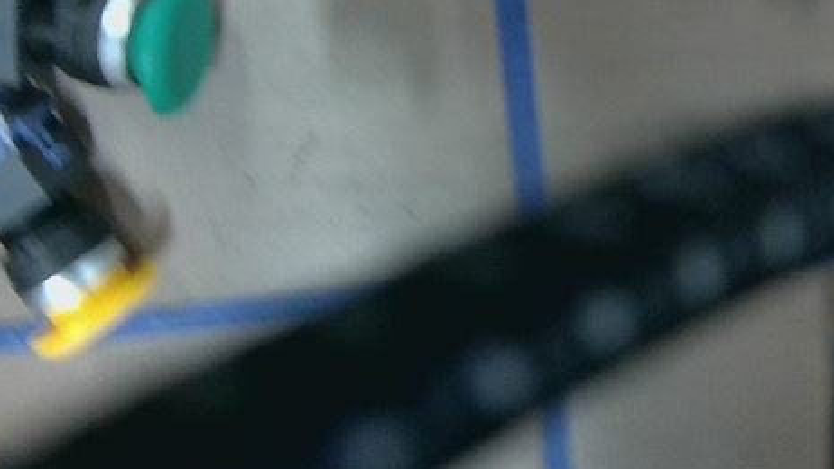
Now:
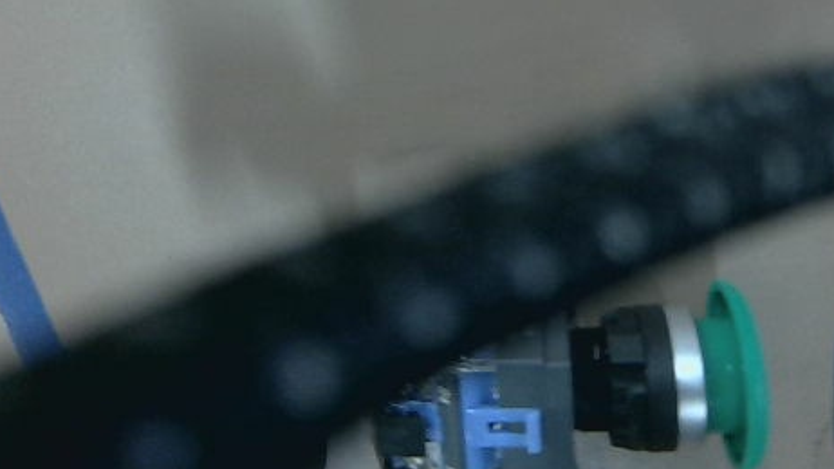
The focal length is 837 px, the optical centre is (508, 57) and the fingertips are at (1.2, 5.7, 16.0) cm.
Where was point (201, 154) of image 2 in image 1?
out of view
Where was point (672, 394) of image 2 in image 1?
[94, 35]
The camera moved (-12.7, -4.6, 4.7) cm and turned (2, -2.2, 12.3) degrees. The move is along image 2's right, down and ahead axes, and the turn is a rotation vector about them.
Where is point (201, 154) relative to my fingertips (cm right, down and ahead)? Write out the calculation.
Same point in image 1: out of view, so can't triangulate
Depth ≈ 19.0 cm
Right of the camera = (x - centre x) * depth / focal length = (201 - 508) * 19.0 / 837 = -7.0 cm
Down from the camera = (y - centre y) * depth / focal length = (154 - 57) * 19.0 / 837 = 2.2 cm
Offset = (right, down, depth) - fingertips = (-7.0, 2.2, 19.0) - (1.2, 5.7, 16.0) = (-8.2, -3.5, 3.0) cm
Would the fingertips close on that exact spot? no
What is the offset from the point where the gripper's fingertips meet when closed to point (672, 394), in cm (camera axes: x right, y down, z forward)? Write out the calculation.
Same point in image 1: (94, 35)
Lens distortion: small
Corrected for the turn = (94, 35) rotated by (-2, 2.2, -12.3) degrees = (140, 148)
Disparity in x = 140 - 672 = -532 px
Pixels from centre = 140 - 508 = -368 px
Depth = (focal length * move right - pixels from centre * move ahead) / disparity = (837 * (-12.7) - (-368) * 4.7) / (-532) = (-10629.9 - (-1729.6)) / (-532) = -8900.3 / (-532) = 16.7 cm
Right of the camera = (x - centre x) * depth / focal length = (672 - 508) * 16.7 / 837 = 3.3 cm
Down from the camera = (y - centre y) * depth / focal length = (394 - 57) * 16.7 / 837 = 6.7 cm
Offset = (right, down, depth) - fingertips = (3.3, 6.7, 16.7) - (1.2, 5.7, 16.0) = (2.1, 1.0, 0.7) cm
Would the fingertips close on that exact spot? maybe
